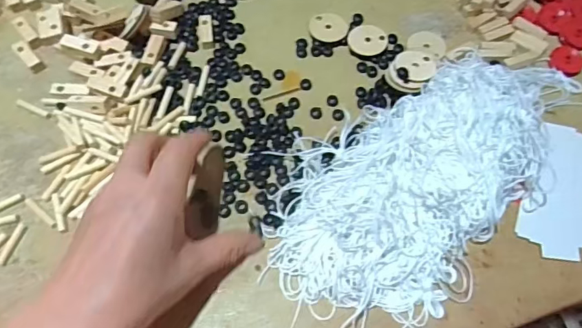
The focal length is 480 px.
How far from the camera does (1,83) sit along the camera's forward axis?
1.365 ft

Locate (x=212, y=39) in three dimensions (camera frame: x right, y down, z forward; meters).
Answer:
(-0.068, -0.108, 0.426)

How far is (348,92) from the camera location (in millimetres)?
402

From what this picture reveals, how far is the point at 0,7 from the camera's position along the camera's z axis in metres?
0.442

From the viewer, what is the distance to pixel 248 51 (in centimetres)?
42.5

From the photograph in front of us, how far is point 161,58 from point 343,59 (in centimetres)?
15.4

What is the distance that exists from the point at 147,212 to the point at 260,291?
0.100 m

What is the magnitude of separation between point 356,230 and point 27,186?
248mm

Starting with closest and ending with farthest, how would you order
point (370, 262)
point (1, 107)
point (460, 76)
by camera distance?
point (370, 262) → point (460, 76) → point (1, 107)

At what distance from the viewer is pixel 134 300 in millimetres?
264

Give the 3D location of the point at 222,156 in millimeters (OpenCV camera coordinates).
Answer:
(-53, -6, 380)

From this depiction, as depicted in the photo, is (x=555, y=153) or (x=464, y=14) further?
(x=464, y=14)

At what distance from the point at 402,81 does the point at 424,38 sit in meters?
0.066

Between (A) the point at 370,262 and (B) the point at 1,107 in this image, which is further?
(B) the point at 1,107

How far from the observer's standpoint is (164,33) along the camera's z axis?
1.375ft

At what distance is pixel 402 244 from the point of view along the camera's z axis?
32.3 cm

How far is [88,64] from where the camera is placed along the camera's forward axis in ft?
1.346

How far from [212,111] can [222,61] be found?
0.165 ft

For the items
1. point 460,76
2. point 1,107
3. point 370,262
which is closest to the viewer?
point 370,262

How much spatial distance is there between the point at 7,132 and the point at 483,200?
0.366 m

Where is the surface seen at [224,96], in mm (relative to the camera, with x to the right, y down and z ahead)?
(-55, -56, 405)

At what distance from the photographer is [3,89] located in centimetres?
41.2

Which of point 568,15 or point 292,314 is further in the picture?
point 568,15
